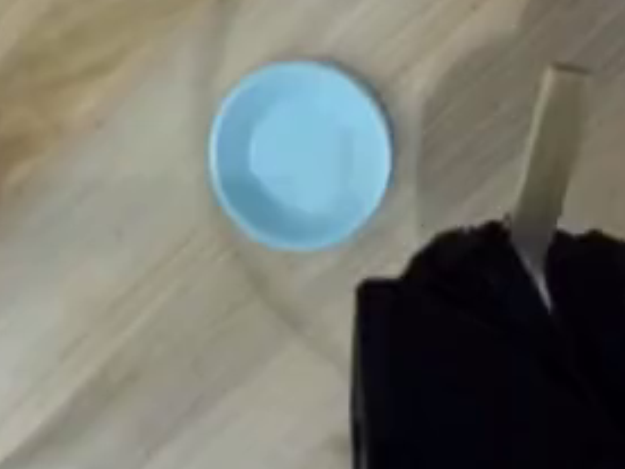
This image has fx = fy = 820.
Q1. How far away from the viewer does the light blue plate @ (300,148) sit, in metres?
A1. 0.358 m

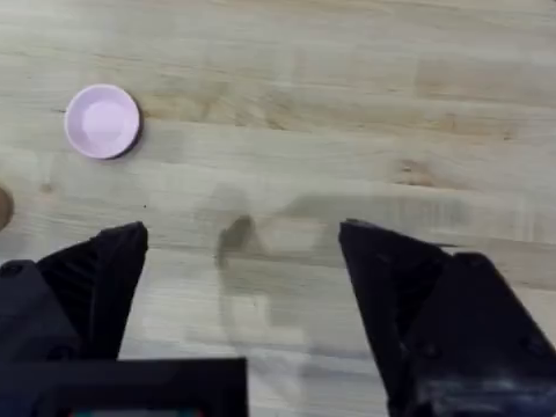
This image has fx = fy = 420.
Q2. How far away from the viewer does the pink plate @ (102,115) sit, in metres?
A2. 0.451 m

